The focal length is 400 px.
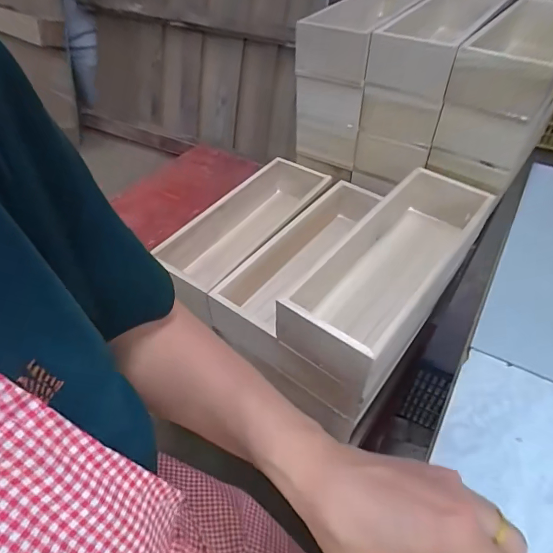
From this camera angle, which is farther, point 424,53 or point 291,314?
point 424,53

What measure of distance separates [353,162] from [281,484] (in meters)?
0.506

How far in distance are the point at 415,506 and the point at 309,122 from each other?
1.780 ft

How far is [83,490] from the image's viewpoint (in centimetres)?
14.0

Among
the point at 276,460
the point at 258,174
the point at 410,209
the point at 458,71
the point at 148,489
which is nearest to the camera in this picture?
the point at 148,489

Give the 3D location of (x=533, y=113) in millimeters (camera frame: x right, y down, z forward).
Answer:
(291, -184, 459)

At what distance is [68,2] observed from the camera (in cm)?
218.9

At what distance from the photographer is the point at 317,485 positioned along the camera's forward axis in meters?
0.225

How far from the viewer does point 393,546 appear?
8.21 inches

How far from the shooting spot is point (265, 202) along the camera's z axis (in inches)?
26.56

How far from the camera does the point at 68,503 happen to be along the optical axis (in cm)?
13.7

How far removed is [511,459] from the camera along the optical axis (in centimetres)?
33.9

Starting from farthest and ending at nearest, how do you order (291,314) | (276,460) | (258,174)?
(258,174) → (291,314) → (276,460)

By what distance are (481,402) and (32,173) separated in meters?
0.391

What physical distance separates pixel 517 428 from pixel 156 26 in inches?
86.77

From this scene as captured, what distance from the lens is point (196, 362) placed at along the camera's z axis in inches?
11.18

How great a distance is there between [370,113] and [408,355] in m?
0.344

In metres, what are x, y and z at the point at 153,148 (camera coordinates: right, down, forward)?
(-0.633, -0.658, 2.080)

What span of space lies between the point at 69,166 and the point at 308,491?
0.213 m

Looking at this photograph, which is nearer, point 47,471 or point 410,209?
point 47,471

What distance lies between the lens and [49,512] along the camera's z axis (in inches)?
5.22

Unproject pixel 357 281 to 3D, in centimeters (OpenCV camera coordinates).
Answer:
(9.3, 0.6, 46.3)

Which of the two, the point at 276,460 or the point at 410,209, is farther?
the point at 410,209
